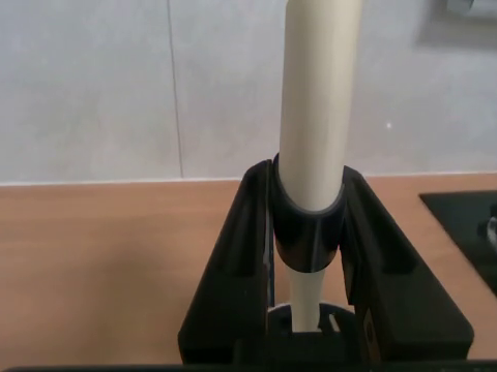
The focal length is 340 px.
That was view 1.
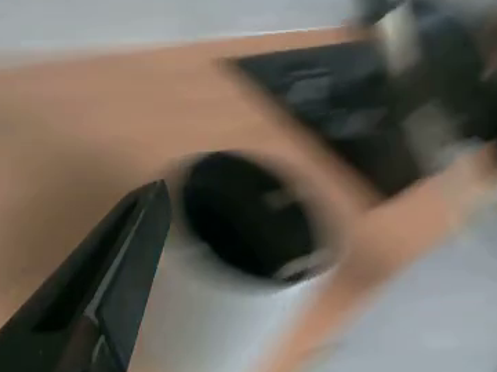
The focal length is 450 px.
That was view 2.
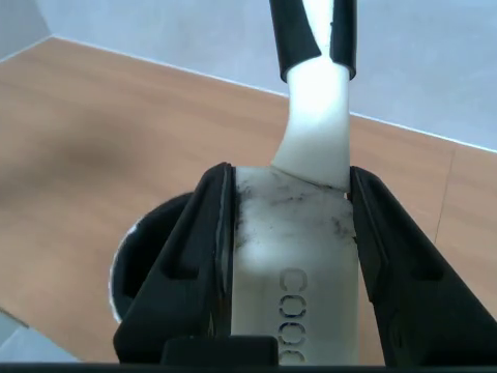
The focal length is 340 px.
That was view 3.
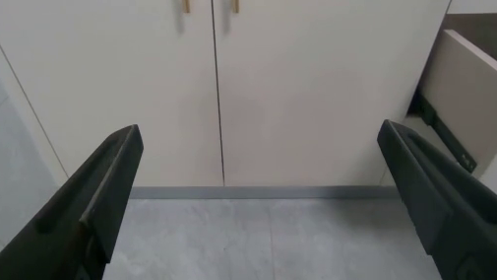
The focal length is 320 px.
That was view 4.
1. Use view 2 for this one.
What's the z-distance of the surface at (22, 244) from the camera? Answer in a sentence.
I'd estimate 18.9 inches.
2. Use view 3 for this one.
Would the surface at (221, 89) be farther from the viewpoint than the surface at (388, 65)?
yes
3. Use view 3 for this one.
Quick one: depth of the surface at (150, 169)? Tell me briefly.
Around 25.9 inches.
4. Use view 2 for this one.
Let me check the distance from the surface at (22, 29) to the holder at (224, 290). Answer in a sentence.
The distance is about 24.3 inches.
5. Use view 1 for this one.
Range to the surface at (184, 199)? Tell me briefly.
Roughly 25.1 inches from the viewpoint.
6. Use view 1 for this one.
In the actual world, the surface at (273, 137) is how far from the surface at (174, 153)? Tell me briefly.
8.1 inches
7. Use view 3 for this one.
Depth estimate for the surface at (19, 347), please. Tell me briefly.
Maybe 47.9 inches.
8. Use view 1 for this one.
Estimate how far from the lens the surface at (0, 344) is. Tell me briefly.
16.1 inches, roughly.
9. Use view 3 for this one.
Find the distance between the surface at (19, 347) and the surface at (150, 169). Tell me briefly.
Close to 40.5 inches.
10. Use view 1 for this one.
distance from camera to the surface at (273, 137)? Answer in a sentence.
The camera is 27.3 inches from the surface at (273, 137).
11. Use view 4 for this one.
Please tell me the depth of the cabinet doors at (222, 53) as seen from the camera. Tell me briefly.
Approximately 24.1 inches.
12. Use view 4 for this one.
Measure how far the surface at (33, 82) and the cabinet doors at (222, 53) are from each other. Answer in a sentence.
I'd say 15.3 inches.
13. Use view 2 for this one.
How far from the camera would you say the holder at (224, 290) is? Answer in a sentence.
It's about 11.7 inches away.
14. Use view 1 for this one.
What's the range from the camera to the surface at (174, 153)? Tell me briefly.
About 27.6 inches.
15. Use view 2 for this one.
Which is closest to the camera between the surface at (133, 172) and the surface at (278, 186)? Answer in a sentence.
The surface at (278, 186) is the nearer one.
